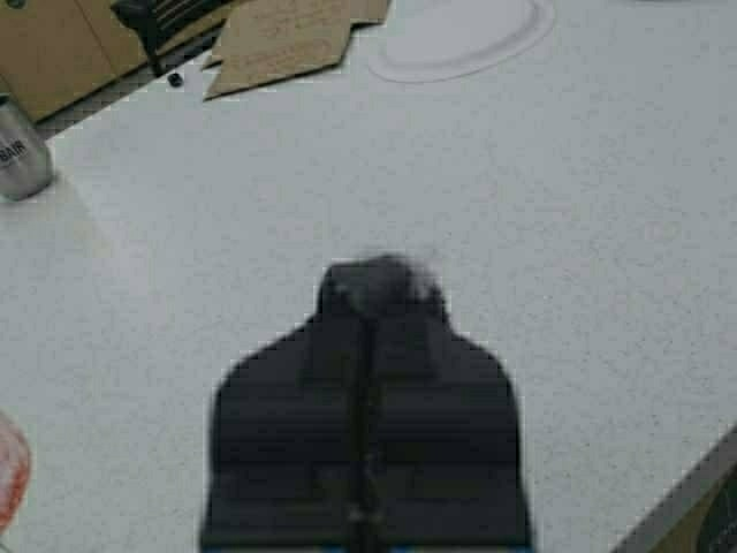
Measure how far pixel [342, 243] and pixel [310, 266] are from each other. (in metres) about 0.031m
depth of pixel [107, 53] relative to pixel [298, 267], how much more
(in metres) about 2.995m
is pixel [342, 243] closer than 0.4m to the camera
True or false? false
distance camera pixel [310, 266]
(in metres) about 0.553m
